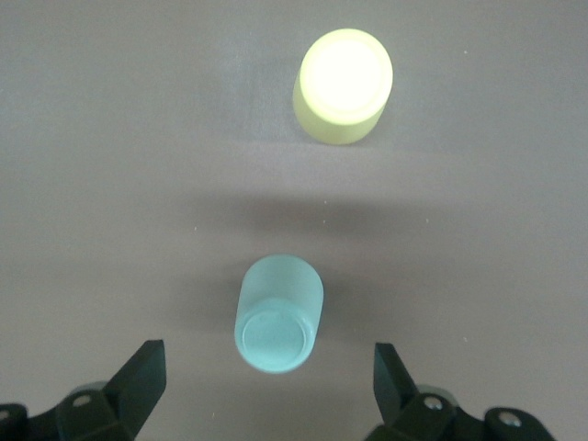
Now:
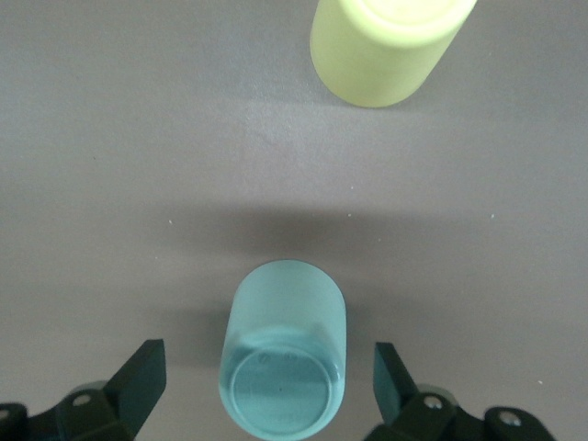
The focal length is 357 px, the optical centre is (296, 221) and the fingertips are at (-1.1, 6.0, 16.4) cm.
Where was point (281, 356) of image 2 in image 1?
[274, 317]
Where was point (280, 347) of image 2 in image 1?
[273, 311]
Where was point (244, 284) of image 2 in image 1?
[251, 270]
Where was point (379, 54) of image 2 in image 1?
[332, 126]
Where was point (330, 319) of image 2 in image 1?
[309, 295]
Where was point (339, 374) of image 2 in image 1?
[311, 329]
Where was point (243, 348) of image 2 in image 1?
[250, 312]
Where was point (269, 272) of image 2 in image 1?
[269, 263]
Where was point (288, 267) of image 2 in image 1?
[283, 260]
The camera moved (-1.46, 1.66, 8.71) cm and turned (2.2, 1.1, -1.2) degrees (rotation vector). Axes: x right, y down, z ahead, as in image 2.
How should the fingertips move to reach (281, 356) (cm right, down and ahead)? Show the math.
Match in image 1: (274, 317)
Lens distortion: small
Corrected for the turn = (274, 317) rotated by (-2.2, -1.1, 1.2) degrees = (265, 331)
Parallax in y = 331 - 356 = -25 px
Pixels from centre = 331 - 221 = 110 px
Depth = (focal length * move down - pixels from centre * move ahead) / parallax = (357 * 1.66 - 110 * 8.71) / (-25) = (592.62 - 958.1) / (-25) = -365.48 / (-25) = 14.6 cm
Right of the camera = (x - centre x) * depth / focal length = (281 - 296) * 14.6 / 357 = -0.6 cm
Down from the camera = (y - centre y) * depth / focal length = (356 - 221) * 14.6 / 357 = 5.5 cm
Offset = (right, down, depth) - fingertips = (-0.6, 5.5, 14.6) - (-1.1, 6.0, 16.4) = (0.5, -0.5, -1.8) cm
Between the fingers? yes
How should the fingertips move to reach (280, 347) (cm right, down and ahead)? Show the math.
Match in image 1: (273, 311)
Lens distortion: small
Corrected for the turn = (273, 311) rotated by (-2.2, -1.1, 1.2) degrees = (264, 325)
Parallax in y = 325 - 347 = -22 px
Pixels from centre = 325 - 221 = 104 px
Depth = (focal length * move down - pixels from centre * move ahead) / parallax = (357 * 1.66 - 104 * 8.71) / (-22) = (592.62 - 905.84) / (-22) = -313.22 / (-22) = 14.2 cm
Right of the camera = (x - centre x) * depth / focal length = (280 - 296) * 14.2 / 357 = -0.6 cm
Down from the camera = (y - centre y) * depth / focal length = (347 - 221) * 14.2 / 357 = 5.0 cm
Offset = (right, down, depth) - fingertips = (-0.6, 5.0, 14.2) - (-1.1, 6.0, 16.4) = (0.5, -1.0, -2.2) cm
Between the fingers? maybe
